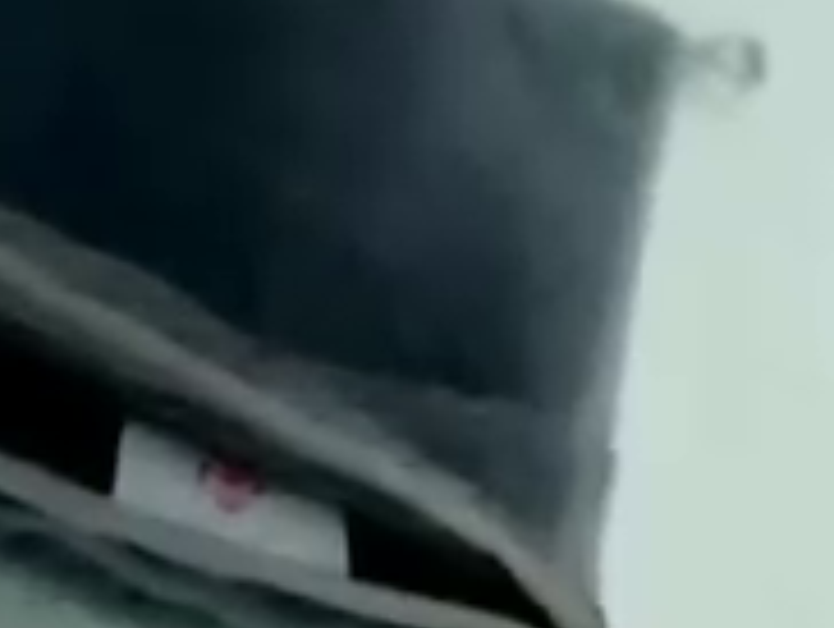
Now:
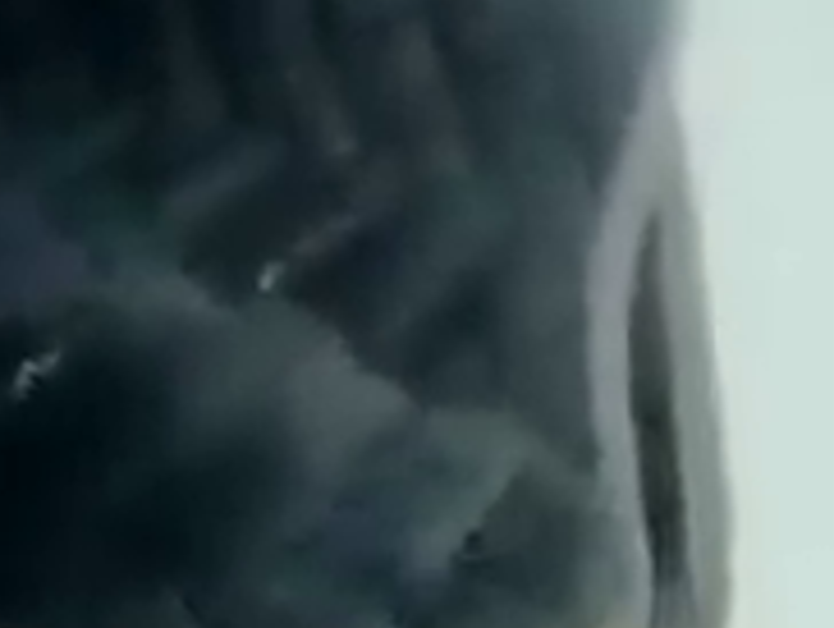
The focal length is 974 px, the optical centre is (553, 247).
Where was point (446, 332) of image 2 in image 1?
out of view
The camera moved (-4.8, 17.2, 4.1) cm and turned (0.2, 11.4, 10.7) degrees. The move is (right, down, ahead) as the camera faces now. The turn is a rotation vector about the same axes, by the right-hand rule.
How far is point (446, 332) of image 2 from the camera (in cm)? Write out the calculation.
Match in image 1: out of view, so can't triangulate
Depth by eye: about 12.6 cm
